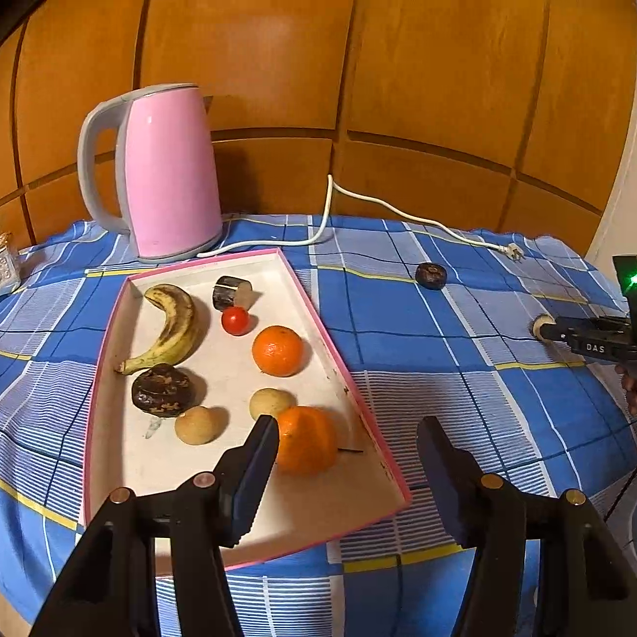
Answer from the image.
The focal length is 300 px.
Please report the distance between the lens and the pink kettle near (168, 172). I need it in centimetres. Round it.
27 cm
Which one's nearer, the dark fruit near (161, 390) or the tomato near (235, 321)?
the dark fruit
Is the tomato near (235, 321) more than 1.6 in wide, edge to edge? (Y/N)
N
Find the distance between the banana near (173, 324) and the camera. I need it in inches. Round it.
9 in
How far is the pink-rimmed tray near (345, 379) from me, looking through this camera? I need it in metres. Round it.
0.21 m
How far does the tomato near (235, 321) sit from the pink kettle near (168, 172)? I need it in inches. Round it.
9 in
